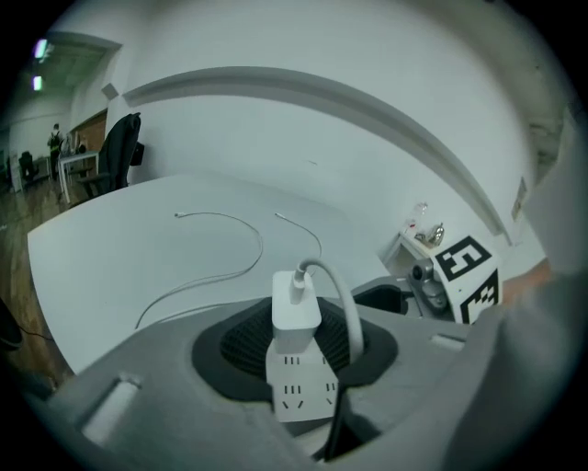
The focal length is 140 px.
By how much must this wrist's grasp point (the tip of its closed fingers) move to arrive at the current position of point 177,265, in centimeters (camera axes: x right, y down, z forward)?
(-20.3, 0.1, 8.1)

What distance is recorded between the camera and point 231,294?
0.190m

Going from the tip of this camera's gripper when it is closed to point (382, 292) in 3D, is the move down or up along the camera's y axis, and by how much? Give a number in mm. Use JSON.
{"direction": "down", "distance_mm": 33}

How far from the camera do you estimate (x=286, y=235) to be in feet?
1.305

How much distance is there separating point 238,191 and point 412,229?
4.018 feet

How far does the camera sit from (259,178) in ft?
2.900

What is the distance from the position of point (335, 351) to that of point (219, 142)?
1134 mm

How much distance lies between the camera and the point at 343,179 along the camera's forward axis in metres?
0.831

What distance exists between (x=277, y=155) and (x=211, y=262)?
797mm

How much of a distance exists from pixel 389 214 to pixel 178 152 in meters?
1.698

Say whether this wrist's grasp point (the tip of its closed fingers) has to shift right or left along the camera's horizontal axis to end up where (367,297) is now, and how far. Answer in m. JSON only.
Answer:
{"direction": "right", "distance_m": 0.102}

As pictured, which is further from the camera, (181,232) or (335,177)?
(335,177)

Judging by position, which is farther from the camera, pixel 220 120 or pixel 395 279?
pixel 220 120

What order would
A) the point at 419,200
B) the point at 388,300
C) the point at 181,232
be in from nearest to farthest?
the point at 388,300
the point at 181,232
the point at 419,200

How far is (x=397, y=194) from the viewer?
0.821m

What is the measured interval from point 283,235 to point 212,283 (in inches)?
9.26

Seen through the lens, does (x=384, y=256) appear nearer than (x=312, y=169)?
No

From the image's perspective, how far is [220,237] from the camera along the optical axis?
293 mm

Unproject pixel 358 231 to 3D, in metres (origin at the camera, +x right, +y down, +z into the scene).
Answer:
(0.316, -0.010, 0.626)

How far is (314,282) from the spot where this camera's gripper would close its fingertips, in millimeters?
171

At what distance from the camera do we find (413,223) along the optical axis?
2.853 feet

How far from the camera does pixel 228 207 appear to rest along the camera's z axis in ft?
1.421

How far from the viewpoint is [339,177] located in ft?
2.711

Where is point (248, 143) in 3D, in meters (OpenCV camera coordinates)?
(-0.287, -0.580, 0.781)

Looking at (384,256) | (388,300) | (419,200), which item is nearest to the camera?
(388,300)

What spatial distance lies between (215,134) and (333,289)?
1.119 m

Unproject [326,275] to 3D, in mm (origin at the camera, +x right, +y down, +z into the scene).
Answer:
(76, 95, 300)
